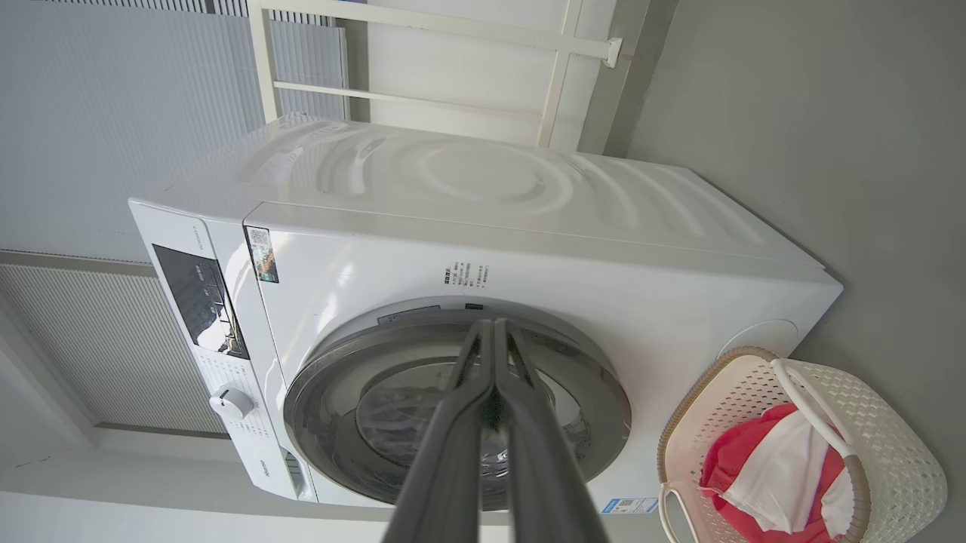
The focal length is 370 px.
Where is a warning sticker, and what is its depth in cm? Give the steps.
Location: (468, 274)
Edge pixels: (444, 271), (489, 276)
Size in the image = √((489 − 444)² + (276 − 271)²) = 45 px
Physical size ≈ 5.0 cm
Depth = focal length × physical size ÷ size in the image = 370 × 5.0 ÷ 45 = 41.1 cm
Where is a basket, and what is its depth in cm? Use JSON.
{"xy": [893, 468], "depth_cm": 29.7}
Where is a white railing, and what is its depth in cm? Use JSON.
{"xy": [561, 40], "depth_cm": 102.8}
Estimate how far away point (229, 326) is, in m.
0.457
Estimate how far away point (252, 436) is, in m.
0.585
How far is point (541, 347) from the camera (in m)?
0.409
